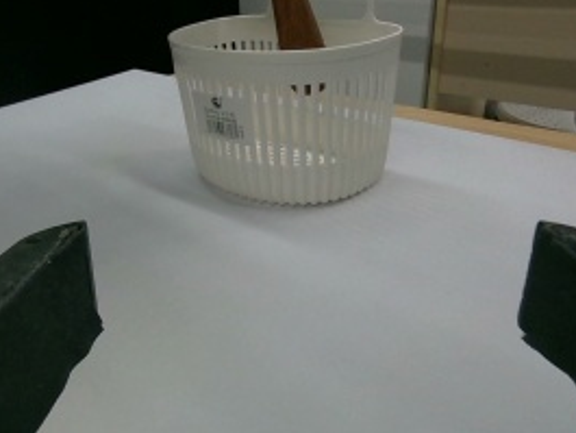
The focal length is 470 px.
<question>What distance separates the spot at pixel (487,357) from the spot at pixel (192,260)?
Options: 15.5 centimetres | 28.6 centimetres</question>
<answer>15.5 centimetres</answer>
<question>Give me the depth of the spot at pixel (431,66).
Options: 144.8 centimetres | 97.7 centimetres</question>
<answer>144.8 centimetres</answer>
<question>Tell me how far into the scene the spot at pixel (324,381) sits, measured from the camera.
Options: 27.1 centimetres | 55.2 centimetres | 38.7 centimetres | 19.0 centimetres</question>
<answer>19.0 centimetres</answer>
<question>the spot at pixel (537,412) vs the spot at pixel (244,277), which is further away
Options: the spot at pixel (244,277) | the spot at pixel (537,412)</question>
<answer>the spot at pixel (244,277)</answer>
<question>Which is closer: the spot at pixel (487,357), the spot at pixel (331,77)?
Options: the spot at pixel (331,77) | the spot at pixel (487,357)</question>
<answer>the spot at pixel (487,357)</answer>
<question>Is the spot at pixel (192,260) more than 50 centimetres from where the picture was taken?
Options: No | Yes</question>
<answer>No</answer>
